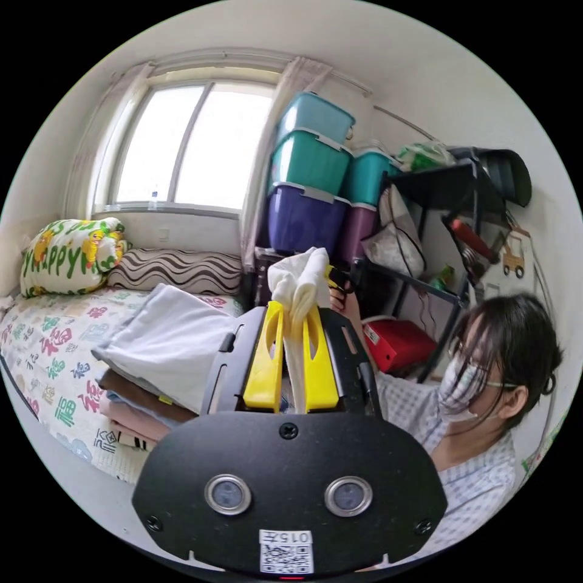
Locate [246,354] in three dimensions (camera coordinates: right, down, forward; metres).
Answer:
(-0.023, 0.028, 0.079)

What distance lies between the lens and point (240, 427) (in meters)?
0.045

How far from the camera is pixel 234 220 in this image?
125.4 centimetres

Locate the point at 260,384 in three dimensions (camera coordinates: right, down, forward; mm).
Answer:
(-14, 37, 67)

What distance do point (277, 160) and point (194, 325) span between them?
1.040m

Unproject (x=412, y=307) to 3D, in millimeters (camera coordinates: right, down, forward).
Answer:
(777, 67, 957)

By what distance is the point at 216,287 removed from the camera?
45.43 inches

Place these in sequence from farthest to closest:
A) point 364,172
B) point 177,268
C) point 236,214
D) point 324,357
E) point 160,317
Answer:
point 236,214 → point 177,268 → point 364,172 → point 160,317 → point 324,357

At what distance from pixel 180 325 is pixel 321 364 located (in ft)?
1.563

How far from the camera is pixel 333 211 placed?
80.9cm

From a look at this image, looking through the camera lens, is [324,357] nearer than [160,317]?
Yes

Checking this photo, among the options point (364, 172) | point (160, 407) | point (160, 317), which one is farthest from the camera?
point (364, 172)

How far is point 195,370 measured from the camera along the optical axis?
354 millimetres

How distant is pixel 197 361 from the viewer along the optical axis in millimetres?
365

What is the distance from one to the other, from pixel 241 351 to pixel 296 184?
0.866m

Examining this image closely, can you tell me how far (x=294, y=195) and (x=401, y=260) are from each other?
597mm

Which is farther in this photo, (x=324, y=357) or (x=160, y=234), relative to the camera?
(x=160, y=234)

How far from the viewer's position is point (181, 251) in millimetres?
1145

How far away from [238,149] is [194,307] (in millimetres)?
1549

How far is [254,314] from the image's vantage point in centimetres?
10.3

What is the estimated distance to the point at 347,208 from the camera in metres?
0.844

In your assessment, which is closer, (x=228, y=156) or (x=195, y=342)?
(x=195, y=342)

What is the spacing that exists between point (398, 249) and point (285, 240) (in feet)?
1.820
